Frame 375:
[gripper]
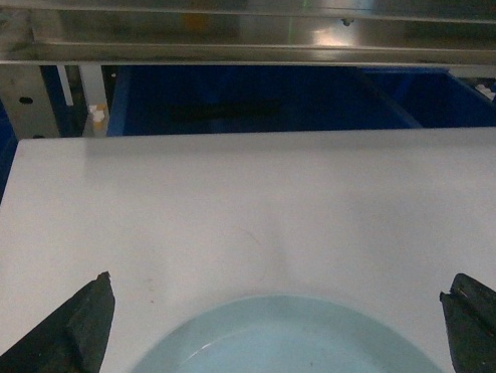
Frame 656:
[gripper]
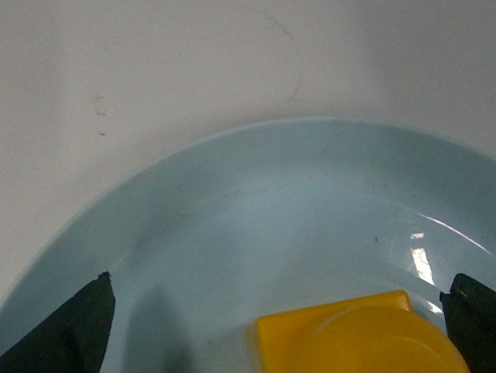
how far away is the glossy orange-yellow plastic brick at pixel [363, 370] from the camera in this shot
~6.8 centimeters

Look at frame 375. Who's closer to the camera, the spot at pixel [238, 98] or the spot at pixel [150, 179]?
the spot at pixel [150, 179]

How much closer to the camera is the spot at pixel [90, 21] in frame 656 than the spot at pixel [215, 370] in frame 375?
4.3 centimeters

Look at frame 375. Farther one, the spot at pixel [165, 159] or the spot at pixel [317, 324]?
the spot at pixel [165, 159]

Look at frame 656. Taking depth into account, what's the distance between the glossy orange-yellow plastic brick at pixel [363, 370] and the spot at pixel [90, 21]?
~14.7 centimeters

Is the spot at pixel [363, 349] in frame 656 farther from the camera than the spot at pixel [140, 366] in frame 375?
no

